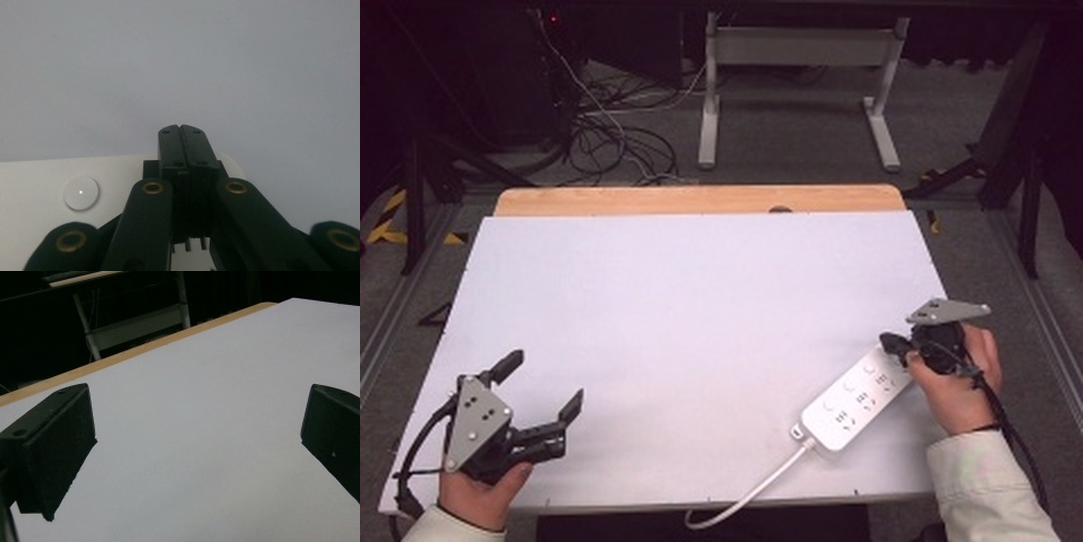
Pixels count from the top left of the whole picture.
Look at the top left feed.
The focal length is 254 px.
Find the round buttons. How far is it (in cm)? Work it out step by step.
Position in the image: (82, 194)
Opposite edges: (64, 193), (99, 193)
Span in the image = 99 - 64 = 35 px
Physical span ≈ 1.5 cm
Depth = focal length × physical span / span in the image = 254 × 1.5 / 35 = 10.9 cm
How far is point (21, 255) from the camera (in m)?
0.095
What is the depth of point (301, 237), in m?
0.054
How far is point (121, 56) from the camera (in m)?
0.184
